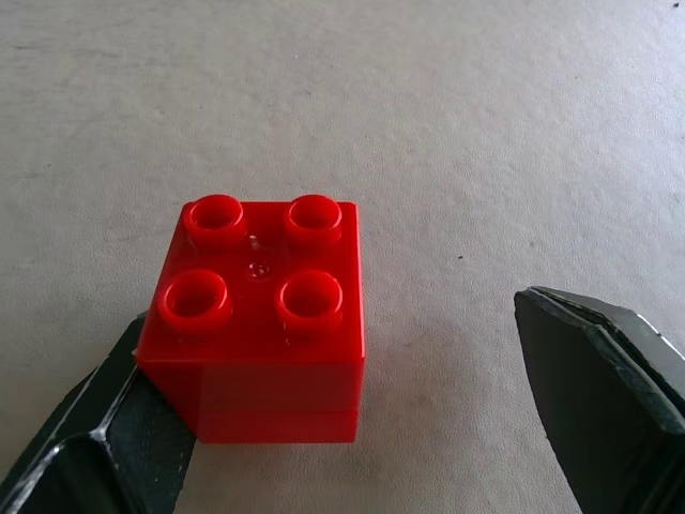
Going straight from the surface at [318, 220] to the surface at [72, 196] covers 8.2cm.
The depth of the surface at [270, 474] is 8.7cm.
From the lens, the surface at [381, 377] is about 10.0cm away.
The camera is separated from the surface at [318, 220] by 7.6cm.
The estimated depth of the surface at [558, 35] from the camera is 17.4cm.
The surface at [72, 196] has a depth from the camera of 11.6cm.
